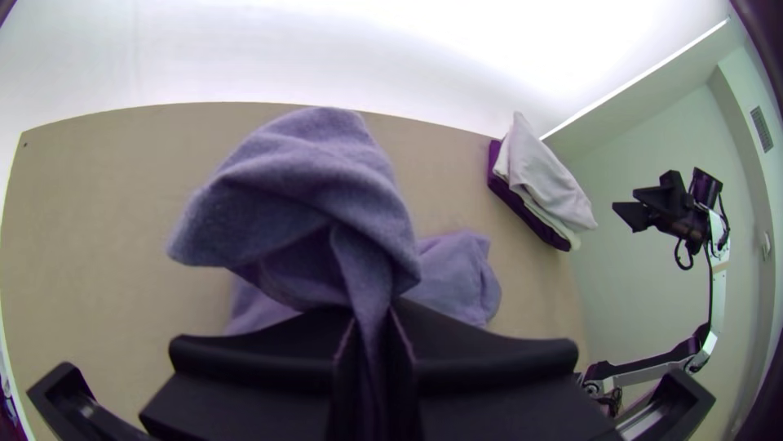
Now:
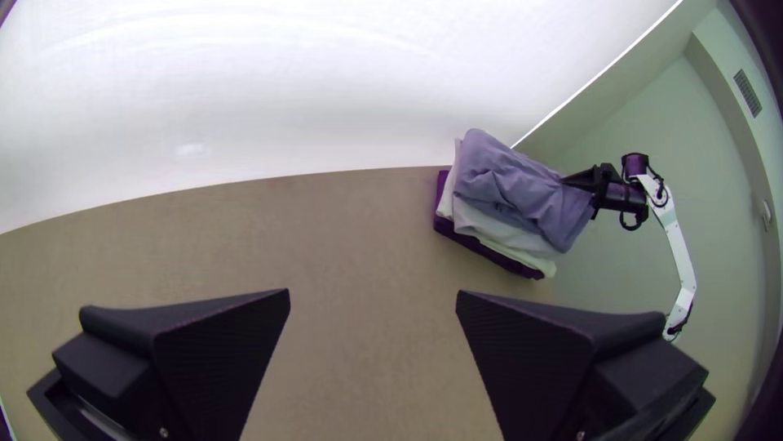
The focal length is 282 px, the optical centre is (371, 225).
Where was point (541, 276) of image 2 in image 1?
[568, 247]
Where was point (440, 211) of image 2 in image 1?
[496, 169]
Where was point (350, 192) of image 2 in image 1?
[425, 139]
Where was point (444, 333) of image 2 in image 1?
[494, 275]
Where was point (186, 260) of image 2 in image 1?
hidden
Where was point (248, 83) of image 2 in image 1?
[369, 23]
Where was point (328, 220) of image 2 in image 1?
[410, 157]
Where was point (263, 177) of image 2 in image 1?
[355, 110]
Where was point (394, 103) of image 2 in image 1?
[468, 72]
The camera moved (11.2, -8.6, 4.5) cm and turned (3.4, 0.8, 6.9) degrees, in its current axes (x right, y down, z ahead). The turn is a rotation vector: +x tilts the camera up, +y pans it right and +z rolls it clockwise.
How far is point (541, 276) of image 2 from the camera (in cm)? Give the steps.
Match in image 1: (568, 247)
Lens distortion: too large to triangulate
Depth ≈ 54.3 cm
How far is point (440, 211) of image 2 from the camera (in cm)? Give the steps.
Match in image 1: (496, 169)
Lens distortion: too large to triangulate
Depth ≈ 49.7 cm
